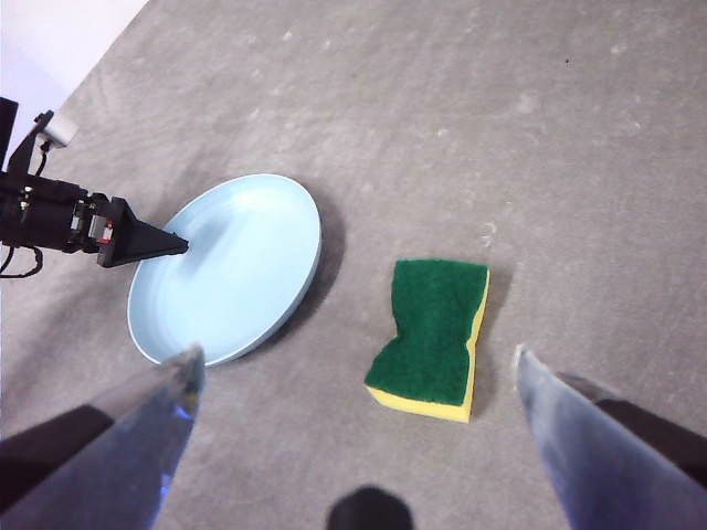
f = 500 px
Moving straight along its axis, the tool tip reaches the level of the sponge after 16.8 centimeters.
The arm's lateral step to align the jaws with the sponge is 4.4 centimeters to the right.
